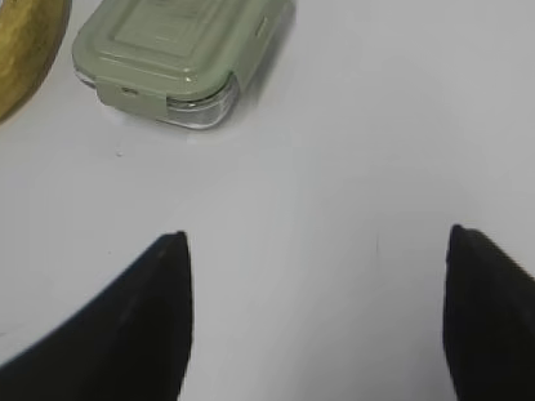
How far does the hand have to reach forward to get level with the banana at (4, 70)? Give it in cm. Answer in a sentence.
In the gripper's forward direction, the gap from the tips to the banana at (4, 70) measures 29.7 cm.

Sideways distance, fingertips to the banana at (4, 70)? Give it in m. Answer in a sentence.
I need to move sideways to line up with the banana at (4, 70), and the move is 0.196 m to the left.

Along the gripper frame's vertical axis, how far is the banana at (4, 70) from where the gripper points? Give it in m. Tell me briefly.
The gripper should go 0.053 m down.

